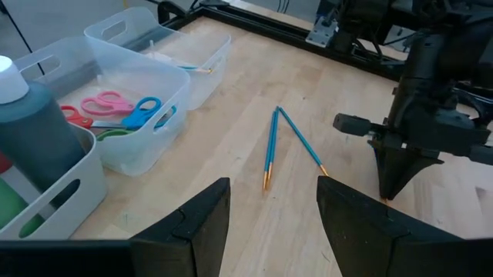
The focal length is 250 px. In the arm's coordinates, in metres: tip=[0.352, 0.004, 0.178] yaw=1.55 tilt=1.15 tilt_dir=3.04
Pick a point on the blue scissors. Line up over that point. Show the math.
Blue scissors: pixel (141, 115)
Where the gripper would land: below the image
Gap right in the image ≈ -0.139 m
Gap up in the image ≈ 0.216 m
Image right, in the arm's axes = (cos(yaw), sin(yaw)) = (cos(1.55), sin(1.55)) = (0.021, 1.000)
Image up, in the arm's axes = (-sin(yaw), cos(yaw)) = (-1.000, 0.021)
Move = gap right * image right + gap up * image up = -0.139 * (0.021, 1.000) + 0.216 * (-1.000, 0.021) = (-0.219, -0.134) m
Target = tip + move = (0.352, 0.004) + (-0.219, -0.134) = (0.133, -0.130) m
Distance to move = sqrt((-0.219)^2 + (-0.134)^2) = 0.257 m
Lined up to begin with (within 0.02 m)? 0.257 >= 0.02, so no
